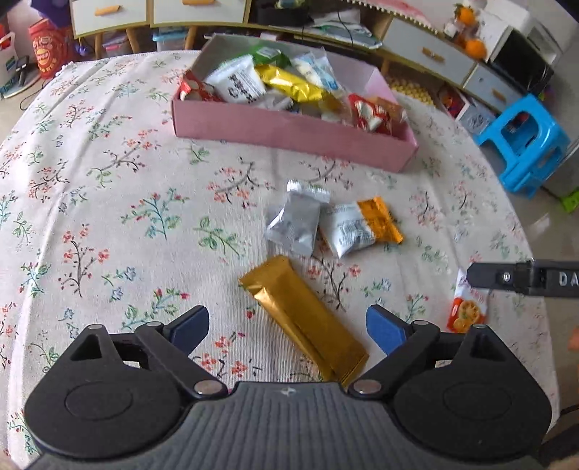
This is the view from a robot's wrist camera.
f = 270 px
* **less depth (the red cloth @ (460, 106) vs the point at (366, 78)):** no red cloth in view
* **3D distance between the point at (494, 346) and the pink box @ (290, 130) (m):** 0.221
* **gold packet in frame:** yes
